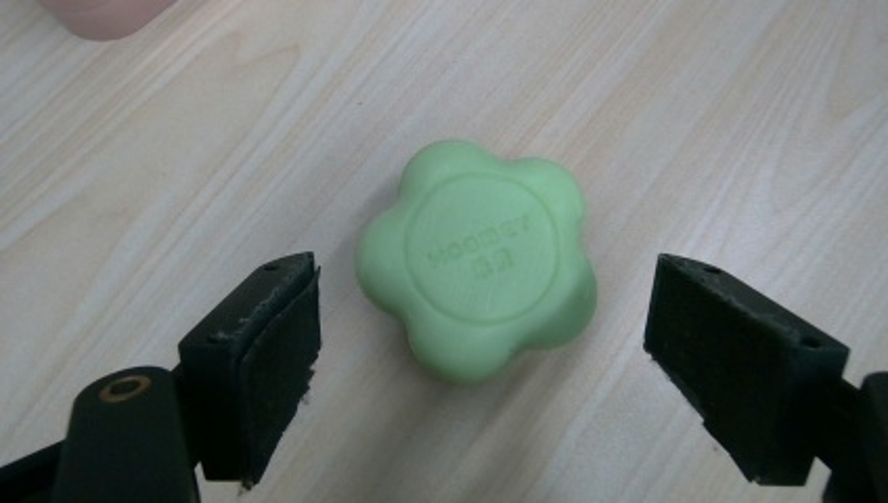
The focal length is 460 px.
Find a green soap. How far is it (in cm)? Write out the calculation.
Position in the image: (476, 267)
Edge pixels: (372, 300), (583, 205)
Span in the image = √((583 - 372)² + (300 - 205)²) = 231 px
Physical span ≈ 6.0 cm
Depth = focal length · physical span / span in the image = 460 · 6.0 / 231 = 11.9 cm
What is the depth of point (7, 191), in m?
0.153
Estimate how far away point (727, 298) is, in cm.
7.6
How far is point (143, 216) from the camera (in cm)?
15.2
